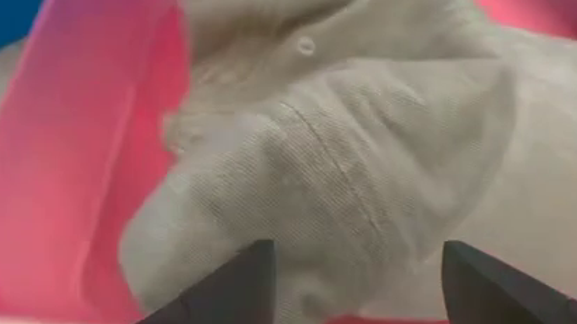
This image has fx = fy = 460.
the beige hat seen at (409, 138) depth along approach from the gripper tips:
2.1 centimetres
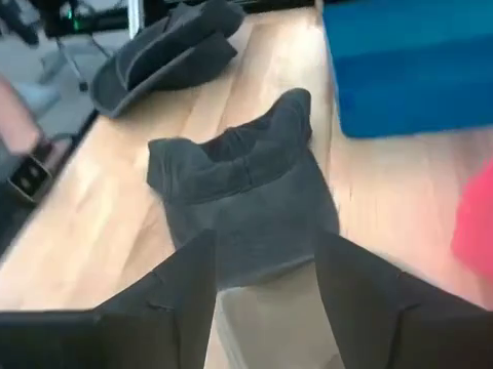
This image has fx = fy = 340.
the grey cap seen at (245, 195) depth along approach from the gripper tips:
17.2 centimetres
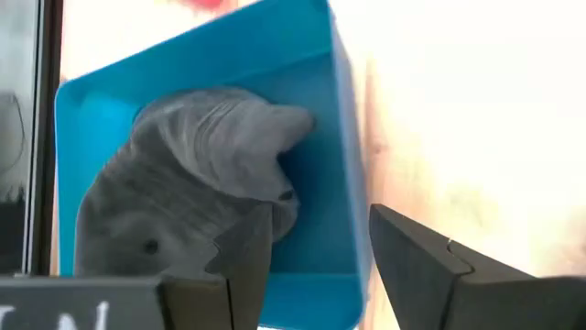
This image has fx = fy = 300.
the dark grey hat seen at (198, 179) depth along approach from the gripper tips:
7.2 centimetres
